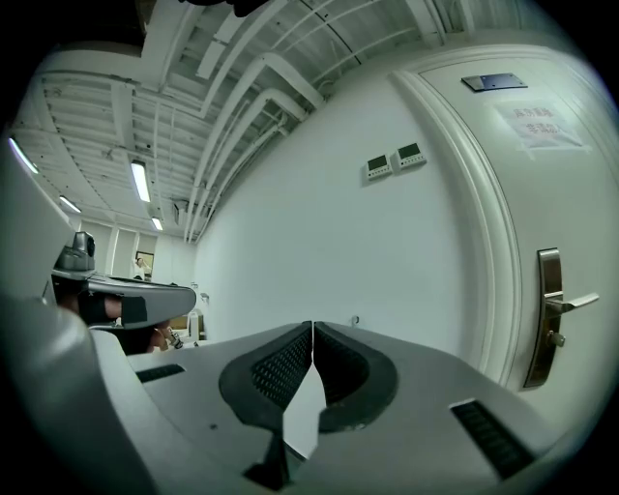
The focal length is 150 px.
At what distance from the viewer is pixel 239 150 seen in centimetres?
153.0

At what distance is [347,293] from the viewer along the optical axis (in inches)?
18.37

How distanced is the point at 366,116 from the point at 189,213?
3.295 m

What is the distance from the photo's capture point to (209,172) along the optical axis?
1.552 metres

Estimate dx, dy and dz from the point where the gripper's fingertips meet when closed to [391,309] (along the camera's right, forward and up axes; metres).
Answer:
(0.231, 0.258, -0.122)

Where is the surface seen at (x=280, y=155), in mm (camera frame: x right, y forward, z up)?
(-242, 1028, 734)

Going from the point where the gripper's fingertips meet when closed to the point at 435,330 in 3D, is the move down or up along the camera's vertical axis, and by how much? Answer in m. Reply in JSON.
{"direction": "down", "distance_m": 0.155}

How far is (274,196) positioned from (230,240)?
0.839 metres

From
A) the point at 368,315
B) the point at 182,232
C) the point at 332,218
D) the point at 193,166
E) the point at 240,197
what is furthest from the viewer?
the point at 182,232

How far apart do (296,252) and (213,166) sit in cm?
170.0

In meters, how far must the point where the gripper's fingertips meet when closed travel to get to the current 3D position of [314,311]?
0.480

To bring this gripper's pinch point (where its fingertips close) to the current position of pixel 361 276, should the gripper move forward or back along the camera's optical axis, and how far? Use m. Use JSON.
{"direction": "forward", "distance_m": 0.339}

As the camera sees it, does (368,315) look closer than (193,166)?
Yes

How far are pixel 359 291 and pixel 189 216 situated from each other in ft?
11.515

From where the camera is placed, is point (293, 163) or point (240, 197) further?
point (240, 197)

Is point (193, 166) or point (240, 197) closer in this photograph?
point (240, 197)

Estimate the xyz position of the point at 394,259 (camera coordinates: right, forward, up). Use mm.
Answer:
(237, 386, -33)

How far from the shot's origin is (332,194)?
0.592m

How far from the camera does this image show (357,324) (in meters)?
0.420

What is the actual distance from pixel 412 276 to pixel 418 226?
0.453 feet

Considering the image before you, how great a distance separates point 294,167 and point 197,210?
2529 millimetres

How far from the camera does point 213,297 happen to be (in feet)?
5.622

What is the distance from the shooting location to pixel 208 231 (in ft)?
9.240

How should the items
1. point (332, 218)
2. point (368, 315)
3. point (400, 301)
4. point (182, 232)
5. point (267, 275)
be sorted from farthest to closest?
point (182, 232) → point (267, 275) → point (332, 218) → point (368, 315) → point (400, 301)

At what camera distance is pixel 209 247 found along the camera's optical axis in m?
2.387

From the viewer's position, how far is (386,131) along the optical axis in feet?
1.494

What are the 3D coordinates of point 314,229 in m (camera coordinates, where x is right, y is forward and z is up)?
(0.014, 0.623, 0.079)
